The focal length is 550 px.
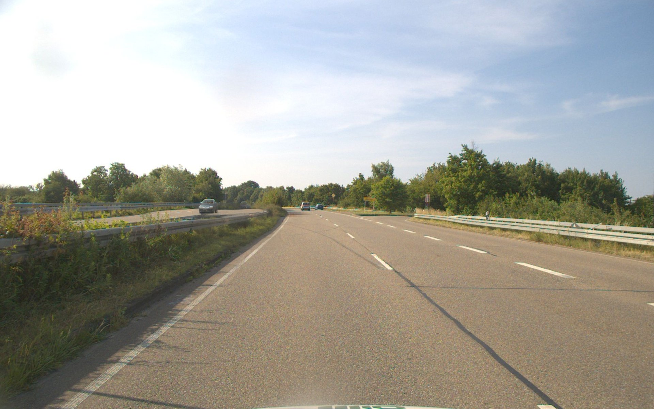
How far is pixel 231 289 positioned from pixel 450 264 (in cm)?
630

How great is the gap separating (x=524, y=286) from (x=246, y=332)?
5917mm

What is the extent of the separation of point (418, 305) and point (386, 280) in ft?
9.07

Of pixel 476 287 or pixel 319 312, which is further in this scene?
pixel 476 287

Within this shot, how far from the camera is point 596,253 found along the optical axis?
1788 centimetres

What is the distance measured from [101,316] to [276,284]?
419 cm

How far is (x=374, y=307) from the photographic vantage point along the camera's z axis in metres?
8.04

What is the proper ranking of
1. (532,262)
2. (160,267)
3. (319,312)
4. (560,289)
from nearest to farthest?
(319,312) < (560,289) < (160,267) < (532,262)

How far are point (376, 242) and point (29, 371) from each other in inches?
680

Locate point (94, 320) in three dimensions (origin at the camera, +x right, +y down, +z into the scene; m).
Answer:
(-2.71, 1.29, 6.26)

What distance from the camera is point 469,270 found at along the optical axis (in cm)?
1265

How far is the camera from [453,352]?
5.71 meters

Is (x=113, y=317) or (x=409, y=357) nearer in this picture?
(x=409, y=357)

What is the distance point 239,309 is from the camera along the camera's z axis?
7919 mm

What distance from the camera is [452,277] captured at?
1144 centimetres

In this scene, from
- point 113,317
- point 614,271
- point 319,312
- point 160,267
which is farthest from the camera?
point 614,271

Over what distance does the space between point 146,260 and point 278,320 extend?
17.3 feet

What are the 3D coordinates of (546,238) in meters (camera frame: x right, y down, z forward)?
(9.16, 1.50, 23.47)

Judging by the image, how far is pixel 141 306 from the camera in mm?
7806

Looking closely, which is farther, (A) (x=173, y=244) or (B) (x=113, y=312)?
(A) (x=173, y=244)

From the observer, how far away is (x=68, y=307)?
6716 millimetres

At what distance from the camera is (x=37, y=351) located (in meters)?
5.01

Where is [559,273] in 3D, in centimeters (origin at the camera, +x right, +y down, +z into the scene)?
(510, 154, 1234)
